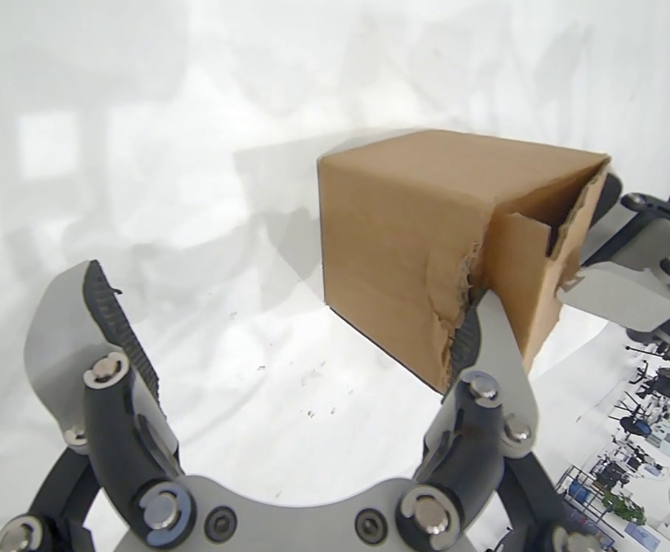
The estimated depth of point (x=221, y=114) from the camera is 12.4 cm.
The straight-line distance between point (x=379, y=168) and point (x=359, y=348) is 13.2 cm.
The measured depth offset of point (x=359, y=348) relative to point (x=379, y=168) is 9.8 cm.
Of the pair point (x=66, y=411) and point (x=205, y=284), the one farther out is point (x=205, y=284).
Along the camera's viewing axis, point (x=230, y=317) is 16.2 cm out.
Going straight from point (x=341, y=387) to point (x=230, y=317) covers 11.1 cm.
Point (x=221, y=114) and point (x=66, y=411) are 10.5 cm apart.
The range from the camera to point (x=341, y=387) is 24.1 cm.
